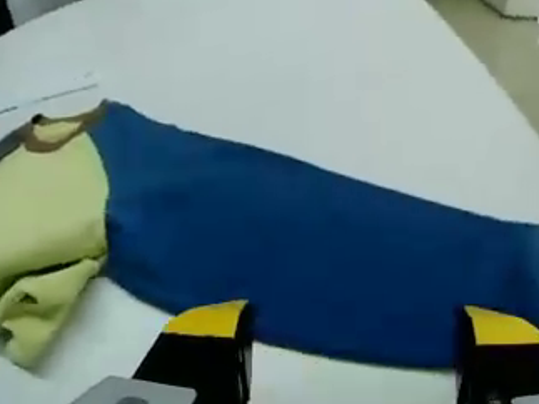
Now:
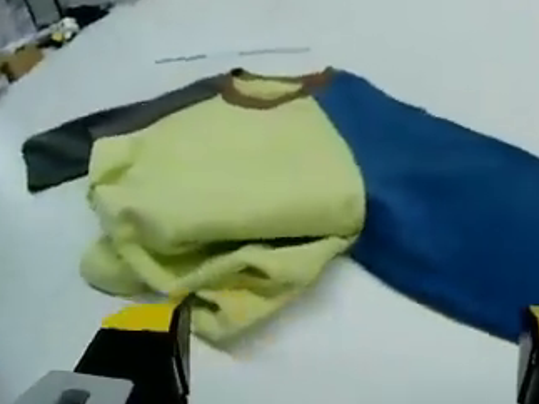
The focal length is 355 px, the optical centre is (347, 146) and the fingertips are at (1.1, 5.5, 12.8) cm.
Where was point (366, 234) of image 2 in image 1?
[111, 253]
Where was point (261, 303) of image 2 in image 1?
[42, 326]
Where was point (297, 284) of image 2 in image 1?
[64, 305]
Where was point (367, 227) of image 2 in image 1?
[111, 247]
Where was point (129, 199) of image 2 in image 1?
out of view
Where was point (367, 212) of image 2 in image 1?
[108, 233]
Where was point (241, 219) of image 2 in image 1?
[15, 254]
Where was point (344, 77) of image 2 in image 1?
[115, 108]
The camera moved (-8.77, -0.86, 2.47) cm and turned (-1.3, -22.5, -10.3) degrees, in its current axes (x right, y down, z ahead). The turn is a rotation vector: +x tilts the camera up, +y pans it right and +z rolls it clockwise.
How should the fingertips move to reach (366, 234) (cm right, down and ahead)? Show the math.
Same point in image 1: (111, 253)
Lens distortion: too large to triangulate
Depth by eye ~ 20.2 cm
Right of the camera = (x - centre x) * depth / focal length = (366 - 347) * 20.2 / 355 = 1.1 cm
Down from the camera = (y - centre y) * depth / focal length = (234 - 146) * 20.2 / 355 = 5.0 cm
Offset = (right, down, depth) - fingertips = (1.1, 5.0, 20.2) - (1.1, 5.5, 12.8) = (0.0, -0.5, 7.4) cm
If I closed now, would that point be between the fingertips? no
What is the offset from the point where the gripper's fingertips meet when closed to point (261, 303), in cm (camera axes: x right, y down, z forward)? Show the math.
Same point in image 1: (42, 326)
Lens distortion: too large to triangulate
Depth by eye ~ 17.0 cm
Right of the camera ~ -4.5 cm
Down from the camera ~ 8.3 cm
Offset = (right, down, depth) - fingertips = (-4.5, 8.3, 17.0) - (1.1, 5.5, 12.8) = (-5.6, 2.8, 4.2) cm
If I closed now, would that point be between the fingertips? no
